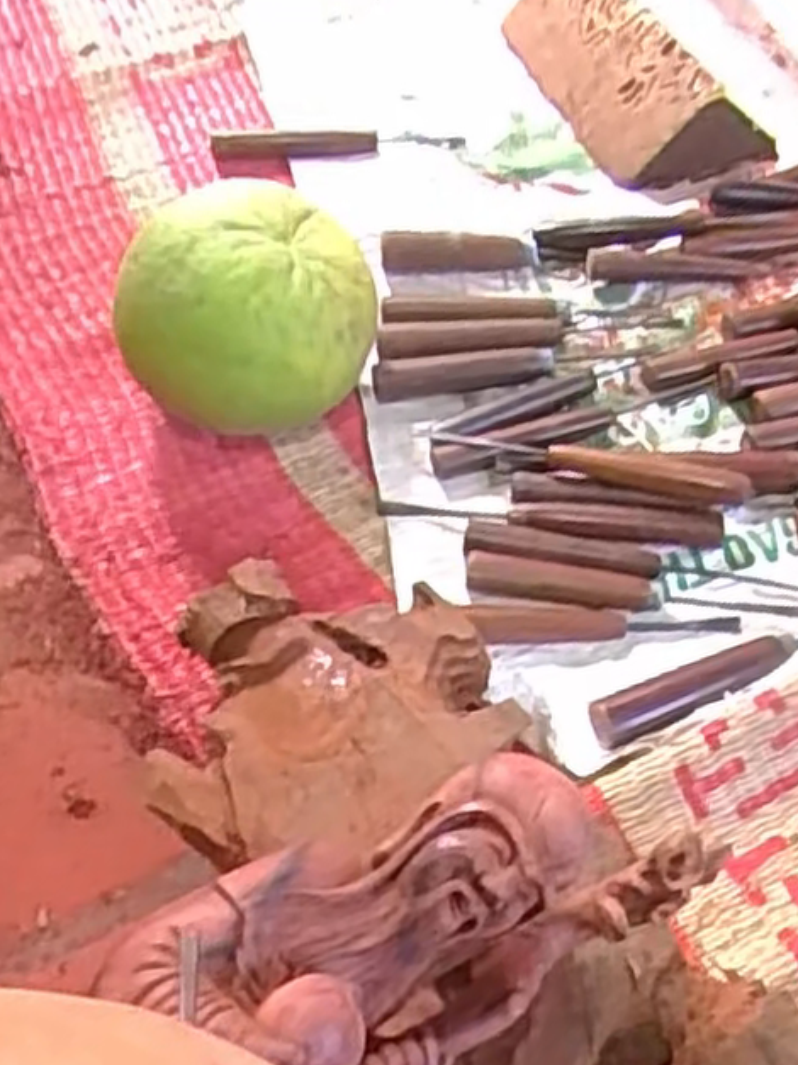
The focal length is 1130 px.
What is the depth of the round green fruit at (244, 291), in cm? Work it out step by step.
Edge pixels: (112, 306), (378, 306)
Actual span ~ 14.6 cm
Span in pixels = 378 - 112 = 266 px
Distance from the camera = focal length * actual span / span in pixels = 1130 * 14.6 / 266 = 62.0 cm
